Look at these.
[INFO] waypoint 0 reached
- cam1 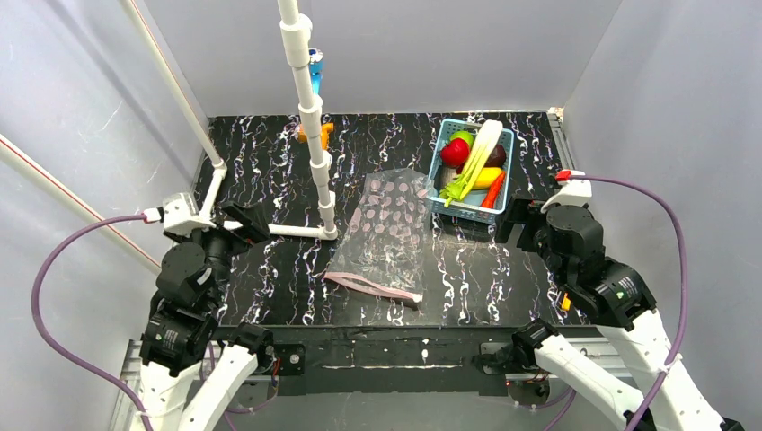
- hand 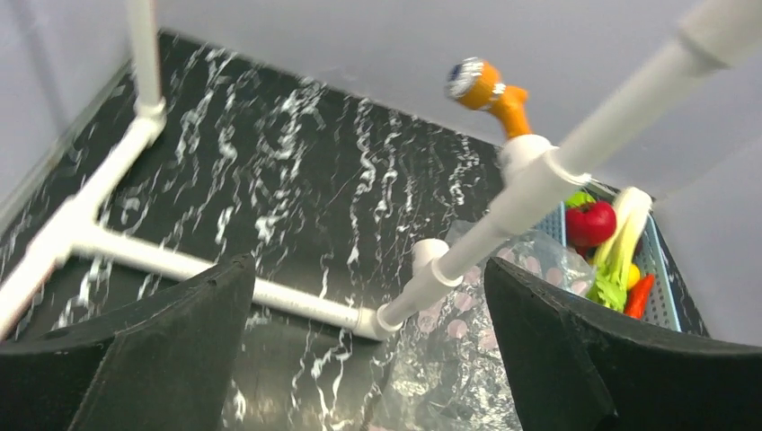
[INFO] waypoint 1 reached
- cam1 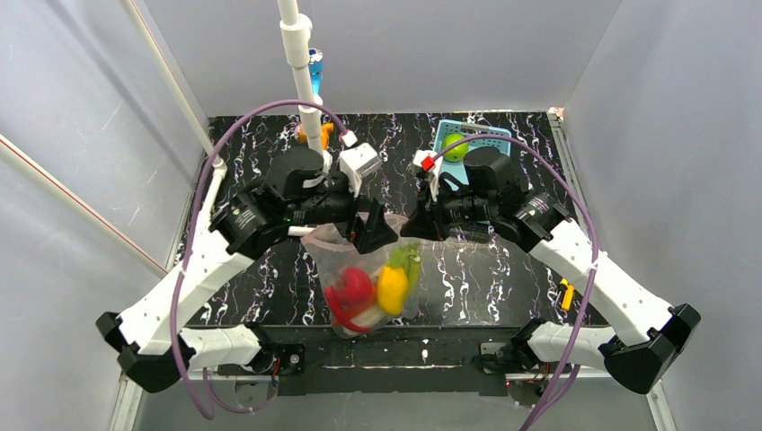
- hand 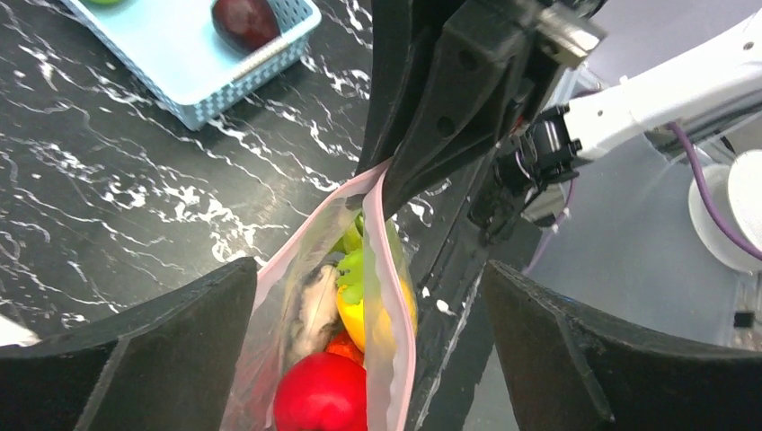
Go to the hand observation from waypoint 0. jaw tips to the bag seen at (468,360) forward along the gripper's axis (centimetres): 10.3
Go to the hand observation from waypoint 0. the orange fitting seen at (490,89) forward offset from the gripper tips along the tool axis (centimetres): 18.9
